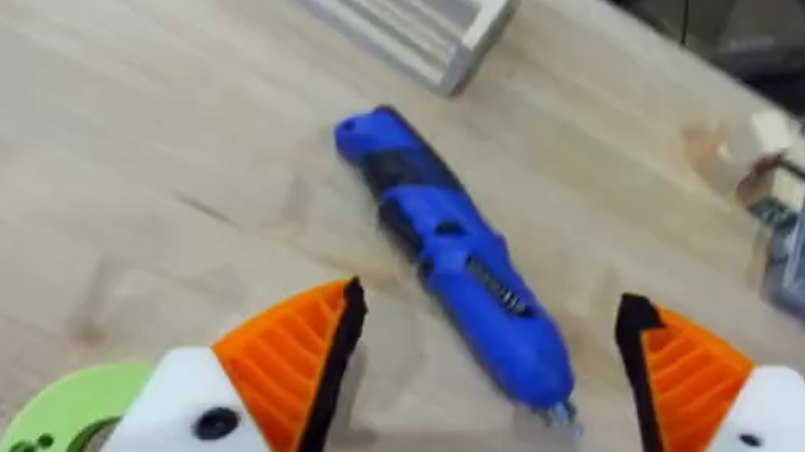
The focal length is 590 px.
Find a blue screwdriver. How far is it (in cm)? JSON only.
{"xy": [457, 265], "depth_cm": 32.1}
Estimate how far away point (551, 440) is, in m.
0.351
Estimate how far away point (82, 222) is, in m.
0.301
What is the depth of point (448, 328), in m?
0.350
